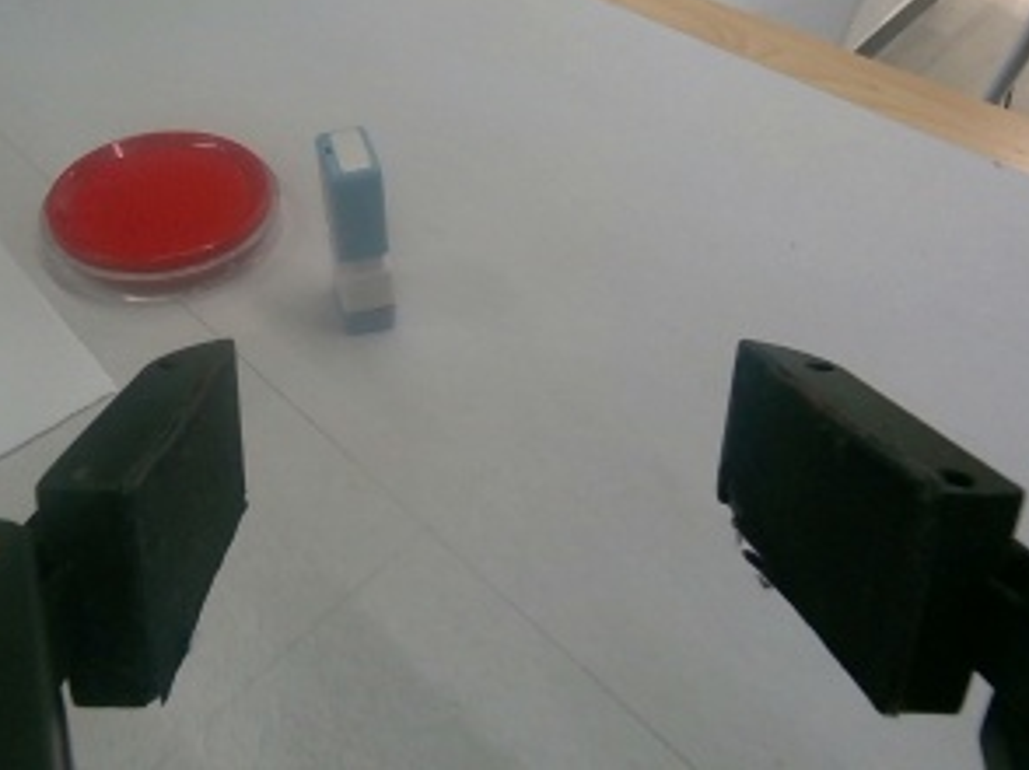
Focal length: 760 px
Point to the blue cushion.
No blue cushion in view, so I can't say.
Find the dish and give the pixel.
<162, 201>
